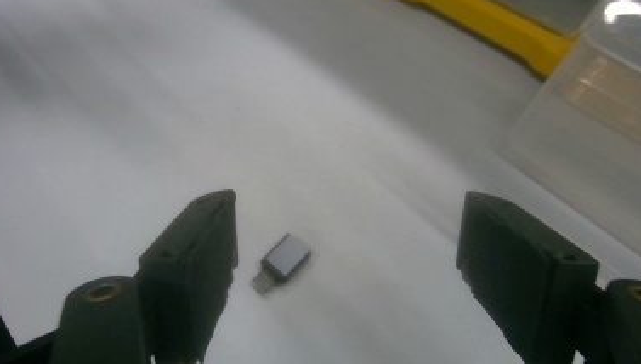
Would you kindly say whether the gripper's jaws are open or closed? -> The gripper's jaws are open.
Who is nearer to the camera, pixel (97, 19) or pixel (590, 327)? -> pixel (590, 327)
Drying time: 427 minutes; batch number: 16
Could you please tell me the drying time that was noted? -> The drying time noted is 427 minutes.
Which sits further from the lens, pixel (521, 264) or pixel (135, 179)? -> pixel (135, 179)
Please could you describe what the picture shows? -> A small grey adapter with a metal plug lies on a pale surface between two dark gripper fingers, with a clear plastic container and part of a yellow object at the upper right.
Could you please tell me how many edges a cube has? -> A cube has 12 edges.
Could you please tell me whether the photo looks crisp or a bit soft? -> The photo looks a bit soft and grainy.
Distance of the small grey USB adapter at (284, 259) from camera < 0.071 metres? (Y/N) -> N
